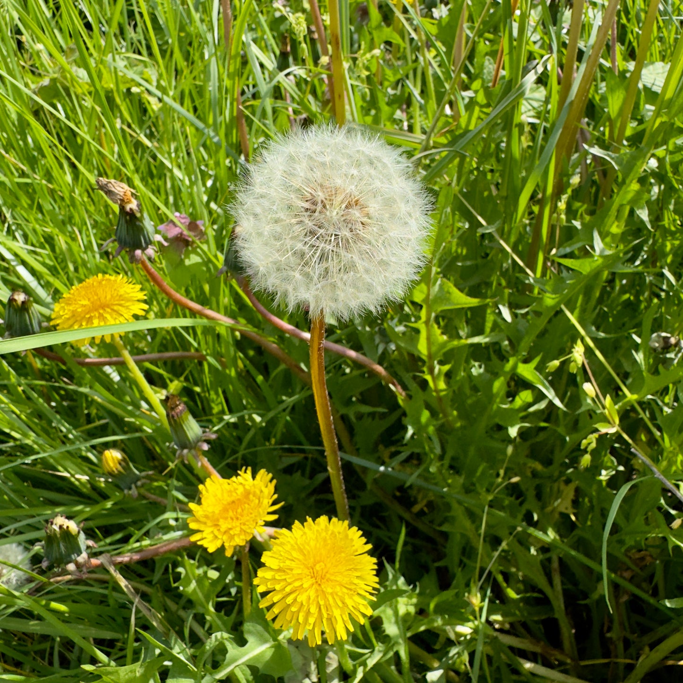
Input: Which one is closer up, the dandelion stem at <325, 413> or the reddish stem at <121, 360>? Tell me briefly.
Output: The dandelion stem is closer.
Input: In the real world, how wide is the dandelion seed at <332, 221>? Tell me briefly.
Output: I'd say 5.4cm.
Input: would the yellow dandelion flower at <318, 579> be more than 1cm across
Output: yes
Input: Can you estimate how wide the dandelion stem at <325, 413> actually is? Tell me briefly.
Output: 0.4cm
